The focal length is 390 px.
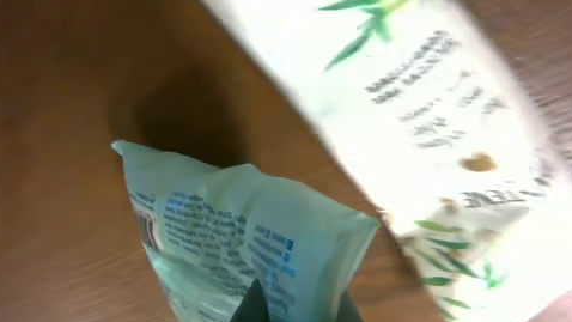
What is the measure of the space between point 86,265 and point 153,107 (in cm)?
9.0

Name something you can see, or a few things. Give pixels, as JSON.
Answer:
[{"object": "white tube", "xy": [407, 110]}]

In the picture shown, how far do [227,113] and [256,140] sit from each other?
1.5cm

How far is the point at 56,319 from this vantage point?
0.205 meters

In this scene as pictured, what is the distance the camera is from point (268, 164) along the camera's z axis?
15.7 centimetres

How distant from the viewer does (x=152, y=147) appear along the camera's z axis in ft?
0.530

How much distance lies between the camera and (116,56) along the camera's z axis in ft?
0.494

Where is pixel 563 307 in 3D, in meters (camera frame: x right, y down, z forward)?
(0.118, 0.062, 0.162)

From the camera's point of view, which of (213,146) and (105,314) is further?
(105,314)

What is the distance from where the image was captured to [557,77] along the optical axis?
0.130m

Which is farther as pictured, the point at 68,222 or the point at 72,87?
the point at 68,222

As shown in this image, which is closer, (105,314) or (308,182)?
(308,182)

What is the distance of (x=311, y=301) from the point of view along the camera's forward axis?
74 millimetres

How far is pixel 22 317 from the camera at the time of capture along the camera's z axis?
0.208 metres

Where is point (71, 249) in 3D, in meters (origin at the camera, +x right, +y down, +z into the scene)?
(-0.102, 0.042, 0.187)

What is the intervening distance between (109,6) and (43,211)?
100 mm

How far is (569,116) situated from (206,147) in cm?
13.5

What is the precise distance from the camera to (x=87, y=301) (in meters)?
0.197
